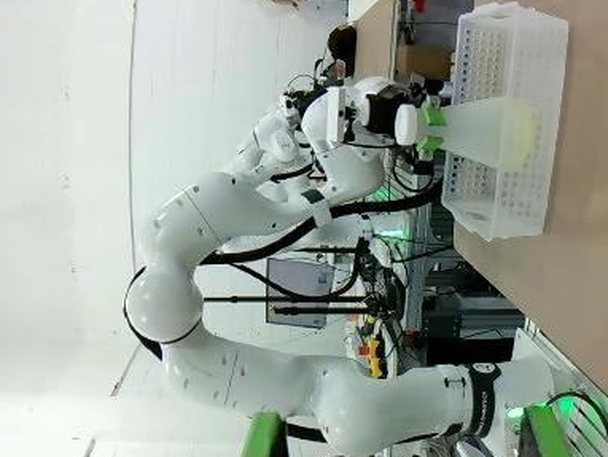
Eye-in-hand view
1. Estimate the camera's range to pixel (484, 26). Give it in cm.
about 74.2 centimetres
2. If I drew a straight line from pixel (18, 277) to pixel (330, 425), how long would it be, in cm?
about 432.1 centimetres
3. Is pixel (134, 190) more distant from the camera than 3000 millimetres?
yes
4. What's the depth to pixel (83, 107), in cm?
about 415.3 centimetres
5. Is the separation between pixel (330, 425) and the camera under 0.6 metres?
no
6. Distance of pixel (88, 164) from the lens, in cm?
about 426.8 centimetres
